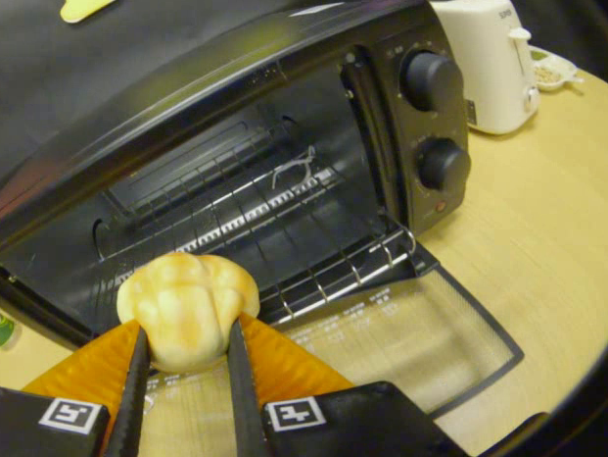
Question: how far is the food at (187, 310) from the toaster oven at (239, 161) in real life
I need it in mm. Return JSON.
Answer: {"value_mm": 286}

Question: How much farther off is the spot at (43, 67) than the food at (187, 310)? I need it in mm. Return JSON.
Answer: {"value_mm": 202}

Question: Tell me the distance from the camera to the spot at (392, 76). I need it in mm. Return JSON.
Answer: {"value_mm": 141}

